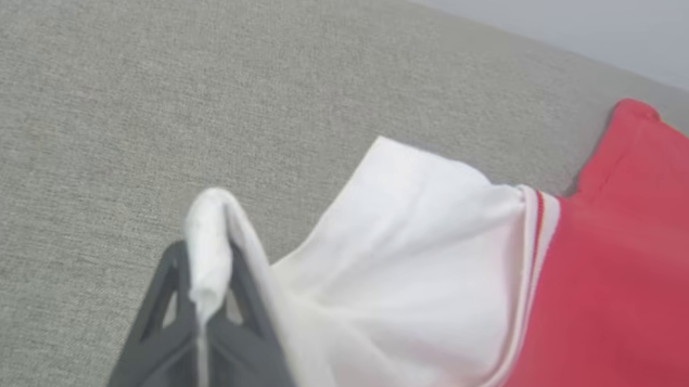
camera range to point (444,59)	0.386 m
viewer distance to point (468,37)	0.432 m
lens-to-point (90,131) distance	0.222 m
straight-line distance point (142,44) to point (448,97)	0.185 m
true distance point (90,131) to point (468,37)	0.304 m
